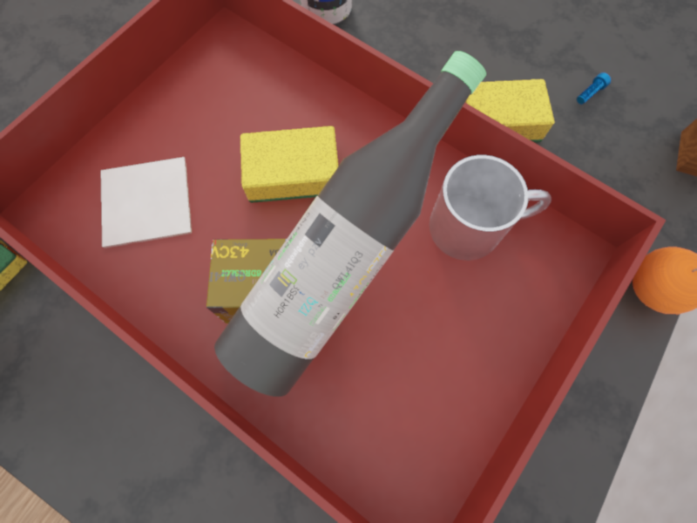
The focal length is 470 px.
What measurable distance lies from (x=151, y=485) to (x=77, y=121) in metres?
0.415

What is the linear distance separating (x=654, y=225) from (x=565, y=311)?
0.119m

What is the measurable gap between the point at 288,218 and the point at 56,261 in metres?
0.261

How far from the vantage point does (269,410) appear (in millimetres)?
468

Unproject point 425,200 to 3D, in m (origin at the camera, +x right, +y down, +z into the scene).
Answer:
(0.090, -0.070, 0.543)

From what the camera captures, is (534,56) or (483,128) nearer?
(483,128)

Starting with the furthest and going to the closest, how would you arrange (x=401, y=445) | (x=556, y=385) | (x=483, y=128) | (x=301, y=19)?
1. (x=301, y=19)
2. (x=483, y=128)
3. (x=401, y=445)
4. (x=556, y=385)

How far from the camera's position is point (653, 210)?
1.779 ft

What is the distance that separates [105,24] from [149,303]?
40.3cm

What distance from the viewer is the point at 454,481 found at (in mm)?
446

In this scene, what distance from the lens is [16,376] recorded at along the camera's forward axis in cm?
48.1

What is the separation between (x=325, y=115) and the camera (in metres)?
0.581

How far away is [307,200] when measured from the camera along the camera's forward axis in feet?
1.781

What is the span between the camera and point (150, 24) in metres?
0.557

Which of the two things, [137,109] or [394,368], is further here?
[137,109]

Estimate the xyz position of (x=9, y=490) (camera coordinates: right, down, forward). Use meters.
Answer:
(-0.911, 0.614, 1.255)

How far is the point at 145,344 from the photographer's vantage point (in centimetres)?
43.6

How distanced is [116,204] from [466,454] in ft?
1.524

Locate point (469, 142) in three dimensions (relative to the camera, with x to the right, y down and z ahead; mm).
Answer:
(139, -137, 540)

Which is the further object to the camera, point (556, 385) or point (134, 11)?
point (134, 11)

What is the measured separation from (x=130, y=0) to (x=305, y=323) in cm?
56.7

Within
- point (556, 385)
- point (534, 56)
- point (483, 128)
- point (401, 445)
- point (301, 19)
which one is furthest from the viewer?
point (534, 56)

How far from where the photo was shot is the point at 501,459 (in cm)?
42.4
